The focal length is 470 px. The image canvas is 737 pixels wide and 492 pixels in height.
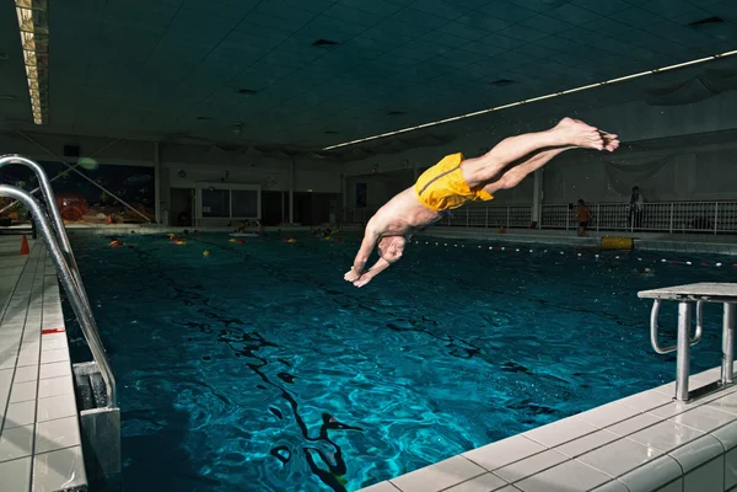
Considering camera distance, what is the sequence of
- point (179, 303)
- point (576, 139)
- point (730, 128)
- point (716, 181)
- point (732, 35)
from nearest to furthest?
point (576, 139), point (179, 303), point (732, 35), point (730, 128), point (716, 181)

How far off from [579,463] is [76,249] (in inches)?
566

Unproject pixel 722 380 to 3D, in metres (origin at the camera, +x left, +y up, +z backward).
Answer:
(-1.97, -0.75, -2.64)

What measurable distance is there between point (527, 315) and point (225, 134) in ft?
52.0

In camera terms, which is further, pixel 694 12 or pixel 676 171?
pixel 676 171

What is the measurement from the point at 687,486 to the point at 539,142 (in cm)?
154

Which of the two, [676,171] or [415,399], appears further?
[676,171]

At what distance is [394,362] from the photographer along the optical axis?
422 cm

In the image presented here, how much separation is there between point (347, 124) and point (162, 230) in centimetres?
880

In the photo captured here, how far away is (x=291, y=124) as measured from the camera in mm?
16266

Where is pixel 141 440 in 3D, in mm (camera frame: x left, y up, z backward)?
(1347, -1157, -2820)

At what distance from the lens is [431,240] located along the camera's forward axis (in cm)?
1736

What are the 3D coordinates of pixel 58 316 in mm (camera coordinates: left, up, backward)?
(2729, -621, -4176)

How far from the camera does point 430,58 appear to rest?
30.8 feet

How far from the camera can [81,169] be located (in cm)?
1944

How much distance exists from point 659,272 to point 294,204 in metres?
19.9

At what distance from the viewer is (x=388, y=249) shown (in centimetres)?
205

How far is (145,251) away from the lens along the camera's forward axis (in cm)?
1280

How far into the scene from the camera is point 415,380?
3.79 metres

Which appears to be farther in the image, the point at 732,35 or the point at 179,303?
the point at 732,35

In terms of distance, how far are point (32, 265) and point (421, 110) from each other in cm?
1024

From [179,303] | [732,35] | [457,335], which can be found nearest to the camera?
[457,335]

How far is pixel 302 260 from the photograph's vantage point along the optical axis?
1164 cm
